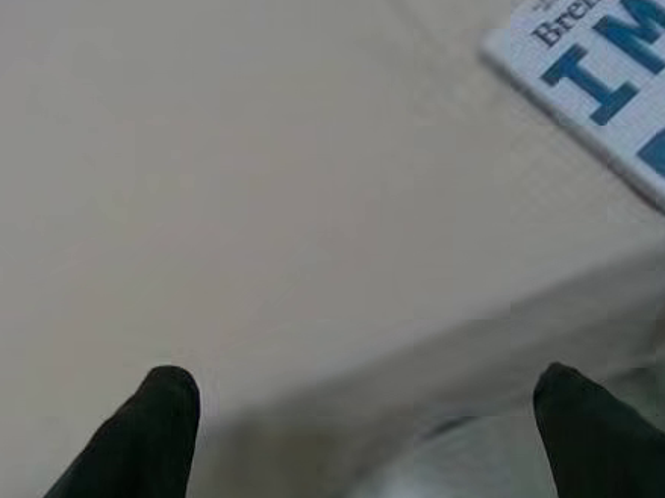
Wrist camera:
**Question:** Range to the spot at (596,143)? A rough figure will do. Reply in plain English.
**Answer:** Measured from the camera, the spot at (596,143) is 30 cm away.

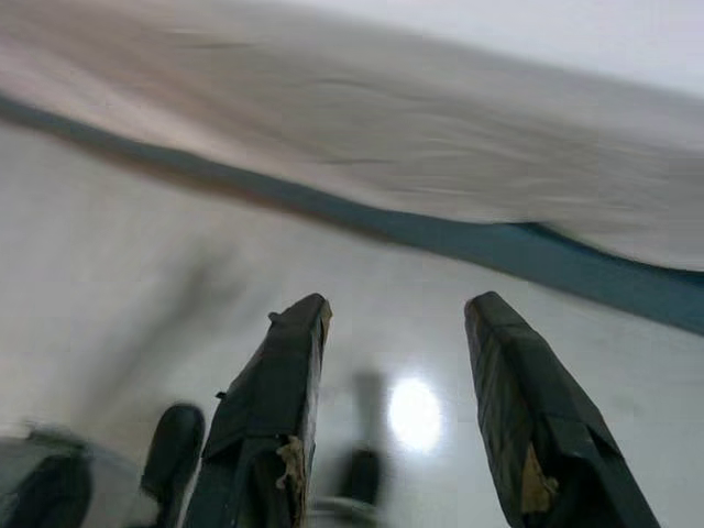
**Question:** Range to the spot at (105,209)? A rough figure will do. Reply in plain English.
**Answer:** Measured from the camera, the spot at (105,209) is 86 cm away.

